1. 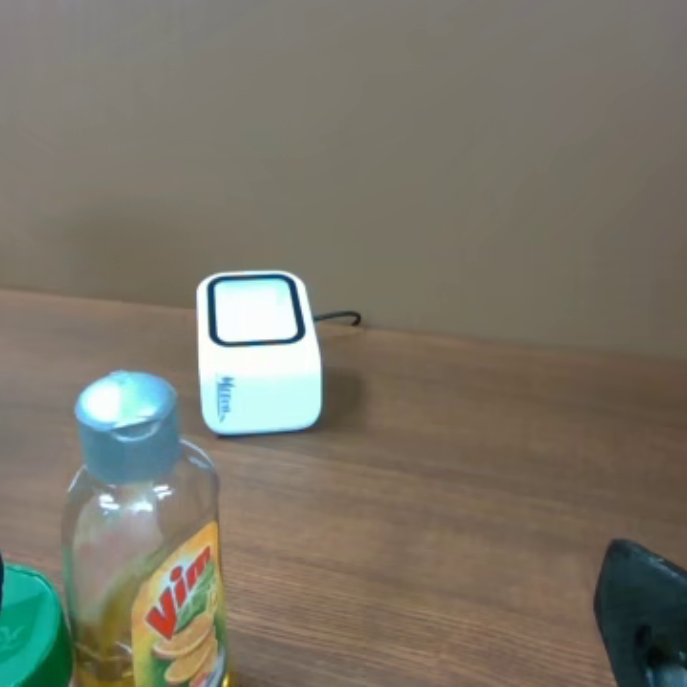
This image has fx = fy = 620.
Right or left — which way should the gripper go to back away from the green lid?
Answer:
Right
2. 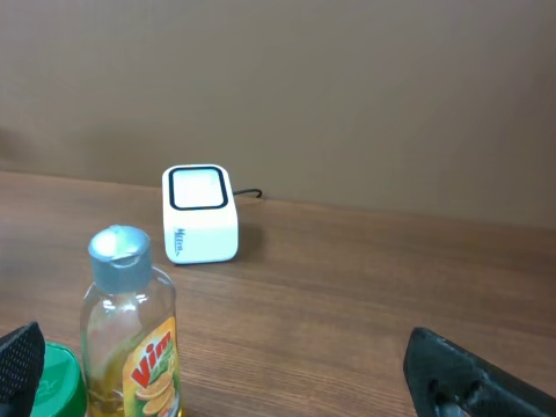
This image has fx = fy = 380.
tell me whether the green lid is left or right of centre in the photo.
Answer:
Left
